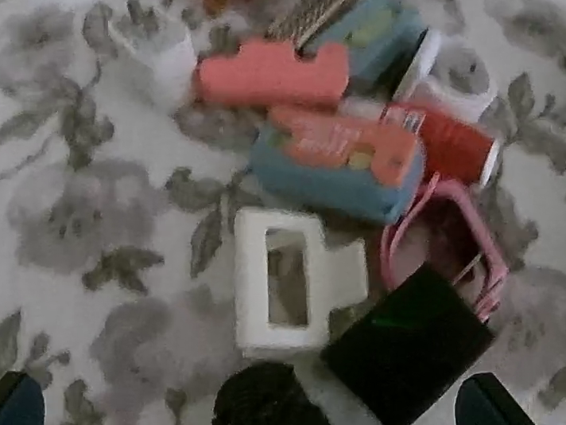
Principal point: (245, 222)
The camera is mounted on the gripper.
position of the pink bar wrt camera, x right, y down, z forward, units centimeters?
(1.2, -7.3, 21.3)
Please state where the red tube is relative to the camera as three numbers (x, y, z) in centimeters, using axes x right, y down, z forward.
(9.2, -4.0, 19.4)
